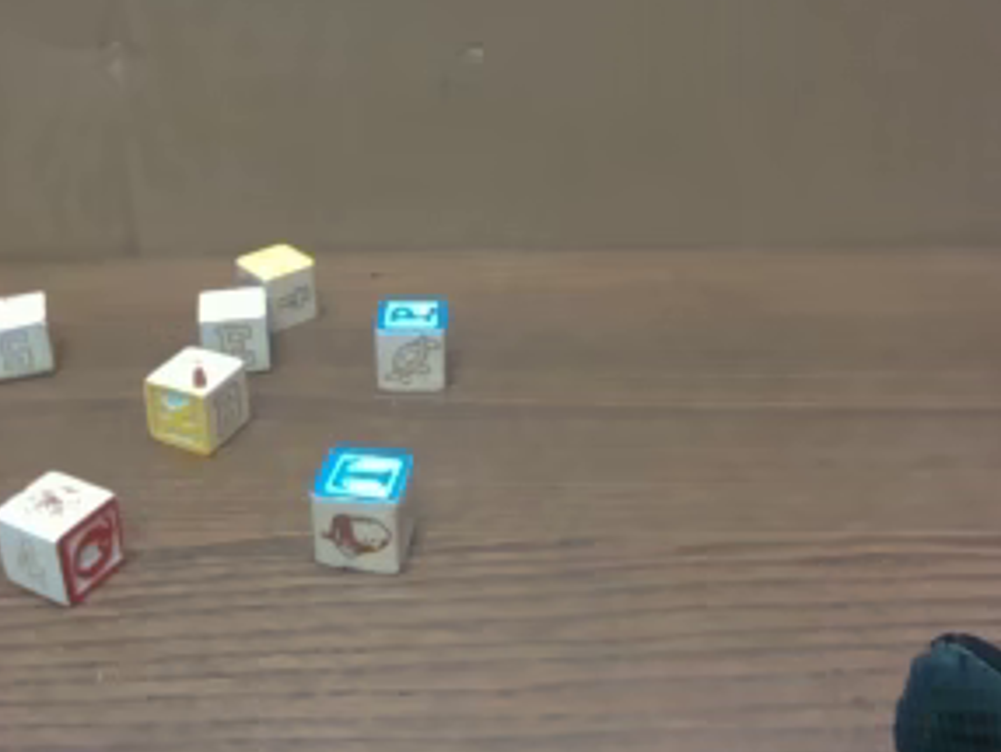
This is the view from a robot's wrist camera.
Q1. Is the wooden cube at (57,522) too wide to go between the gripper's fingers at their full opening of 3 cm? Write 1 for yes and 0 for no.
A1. 1

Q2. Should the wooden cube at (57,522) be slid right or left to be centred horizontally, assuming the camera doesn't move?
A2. right

